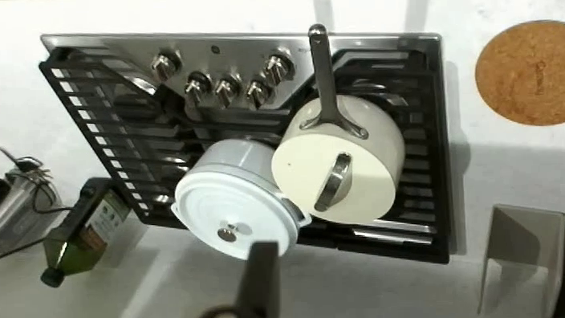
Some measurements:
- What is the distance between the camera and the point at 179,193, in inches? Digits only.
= 42
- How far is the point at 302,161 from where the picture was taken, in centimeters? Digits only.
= 90
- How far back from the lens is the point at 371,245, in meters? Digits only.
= 1.20
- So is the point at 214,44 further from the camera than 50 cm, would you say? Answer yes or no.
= Yes.
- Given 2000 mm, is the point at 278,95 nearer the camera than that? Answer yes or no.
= Yes.
